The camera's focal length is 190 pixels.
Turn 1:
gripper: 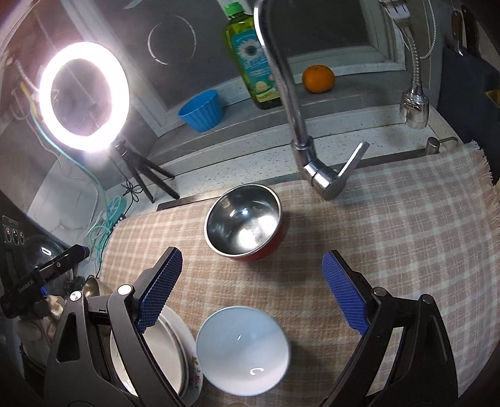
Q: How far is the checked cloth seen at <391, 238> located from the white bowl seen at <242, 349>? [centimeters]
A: 24.1
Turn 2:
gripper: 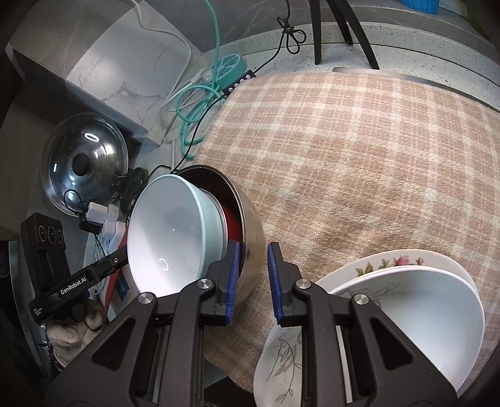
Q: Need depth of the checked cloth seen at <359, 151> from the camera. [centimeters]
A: 16.5
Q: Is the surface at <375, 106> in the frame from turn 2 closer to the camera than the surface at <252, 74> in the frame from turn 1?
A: yes
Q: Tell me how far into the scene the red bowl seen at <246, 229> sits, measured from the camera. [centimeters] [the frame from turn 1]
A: 28.6
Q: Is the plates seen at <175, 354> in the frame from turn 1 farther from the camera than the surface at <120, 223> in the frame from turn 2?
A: no
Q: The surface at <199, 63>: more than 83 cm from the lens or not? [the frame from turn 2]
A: no
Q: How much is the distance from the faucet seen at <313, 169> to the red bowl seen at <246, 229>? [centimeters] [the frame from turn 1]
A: 13.3
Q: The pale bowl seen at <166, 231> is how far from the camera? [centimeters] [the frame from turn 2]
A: 16.0
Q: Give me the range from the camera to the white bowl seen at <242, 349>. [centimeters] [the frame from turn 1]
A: 19.1
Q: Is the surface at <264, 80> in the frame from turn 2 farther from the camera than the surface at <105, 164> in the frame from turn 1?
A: no
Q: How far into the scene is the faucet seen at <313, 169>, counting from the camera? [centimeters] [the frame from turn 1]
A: 27.2
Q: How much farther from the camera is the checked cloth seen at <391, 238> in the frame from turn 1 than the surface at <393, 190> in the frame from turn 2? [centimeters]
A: 6.7
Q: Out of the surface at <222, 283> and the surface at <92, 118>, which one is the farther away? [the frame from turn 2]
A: surface at <92, 118>
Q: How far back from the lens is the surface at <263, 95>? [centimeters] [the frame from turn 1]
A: 36.1
